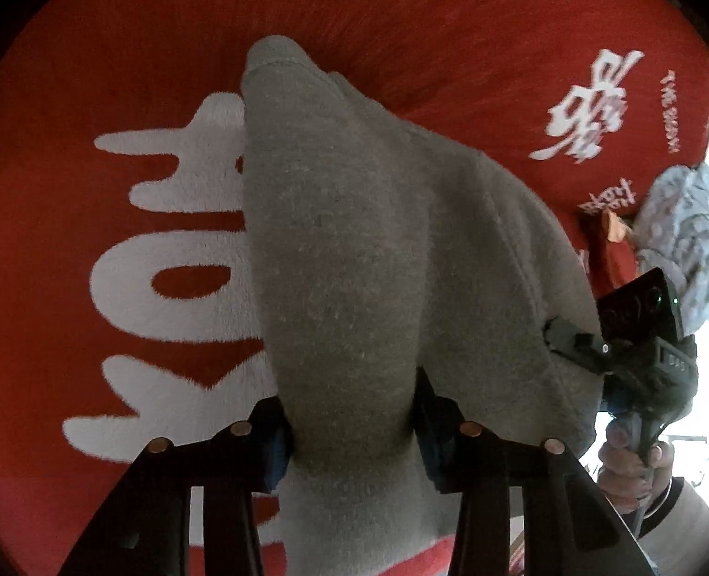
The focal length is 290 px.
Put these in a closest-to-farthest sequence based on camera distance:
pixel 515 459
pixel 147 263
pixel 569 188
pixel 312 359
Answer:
pixel 515 459 → pixel 312 359 → pixel 147 263 → pixel 569 188

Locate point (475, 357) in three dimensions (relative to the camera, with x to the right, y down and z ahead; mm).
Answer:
(72, 41, 158)

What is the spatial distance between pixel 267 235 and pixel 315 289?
2.9 centimetres

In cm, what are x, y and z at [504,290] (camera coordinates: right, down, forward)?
(9.6, 0.1, 16.7)

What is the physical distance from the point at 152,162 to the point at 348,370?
0.182m

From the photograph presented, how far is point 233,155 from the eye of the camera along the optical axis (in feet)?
0.560

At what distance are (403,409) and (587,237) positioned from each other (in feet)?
2.154

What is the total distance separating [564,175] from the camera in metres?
0.317

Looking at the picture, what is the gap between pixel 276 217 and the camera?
0.354ft

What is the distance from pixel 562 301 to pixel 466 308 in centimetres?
9.7

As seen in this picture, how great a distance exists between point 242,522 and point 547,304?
0.719ft

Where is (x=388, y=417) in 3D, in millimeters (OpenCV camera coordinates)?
(13, 48, 100)

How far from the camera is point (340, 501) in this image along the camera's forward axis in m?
0.090

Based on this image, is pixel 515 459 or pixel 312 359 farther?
pixel 312 359

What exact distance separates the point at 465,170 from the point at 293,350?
0.170 metres

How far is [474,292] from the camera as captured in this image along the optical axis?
16.4 centimetres

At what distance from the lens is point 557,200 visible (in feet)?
1.303

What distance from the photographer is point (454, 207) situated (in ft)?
0.578

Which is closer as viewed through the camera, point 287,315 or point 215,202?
point 287,315

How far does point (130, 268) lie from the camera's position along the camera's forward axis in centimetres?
13.7

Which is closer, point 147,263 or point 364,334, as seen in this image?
point 364,334

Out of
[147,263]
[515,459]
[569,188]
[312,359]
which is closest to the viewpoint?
[515,459]

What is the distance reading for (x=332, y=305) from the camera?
0.102m
